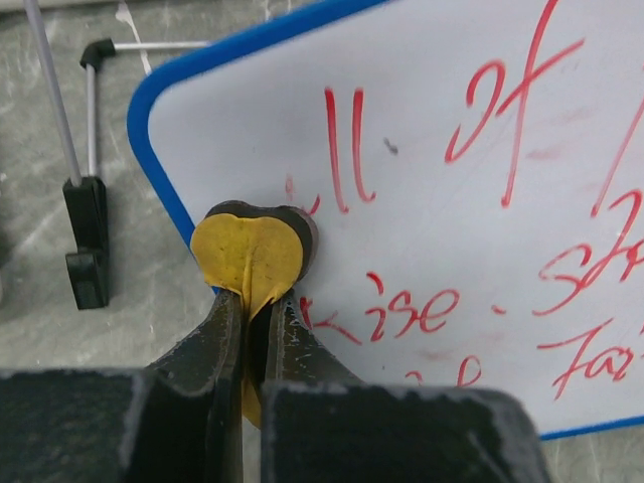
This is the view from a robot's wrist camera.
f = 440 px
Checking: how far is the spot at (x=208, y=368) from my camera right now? Depth: 7.7 cm.
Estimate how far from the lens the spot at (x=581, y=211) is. Depth: 14.5 cm.
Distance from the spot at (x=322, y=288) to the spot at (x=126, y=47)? Looks like 22.0 cm.
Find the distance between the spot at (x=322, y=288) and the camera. I'd estimate 16.1 cm.
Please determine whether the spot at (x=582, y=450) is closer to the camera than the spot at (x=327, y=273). No
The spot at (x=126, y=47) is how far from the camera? Depth: 27.1 cm.
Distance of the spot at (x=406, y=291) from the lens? Around 16.3 cm.
